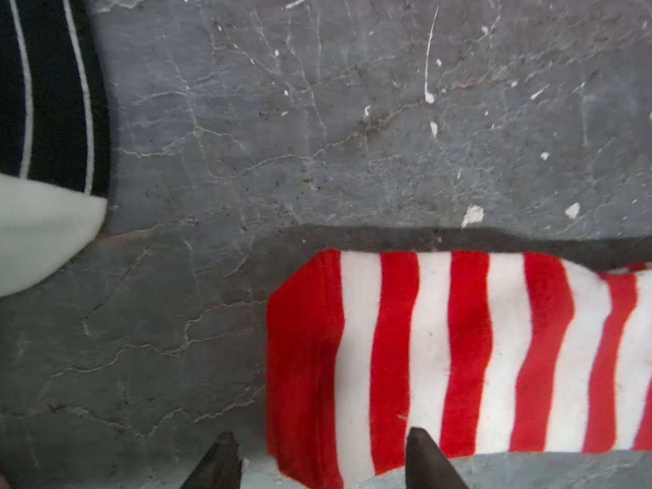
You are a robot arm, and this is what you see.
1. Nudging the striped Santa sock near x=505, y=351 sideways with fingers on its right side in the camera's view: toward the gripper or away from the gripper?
Toward the gripper
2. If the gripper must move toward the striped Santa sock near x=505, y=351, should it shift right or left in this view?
Right
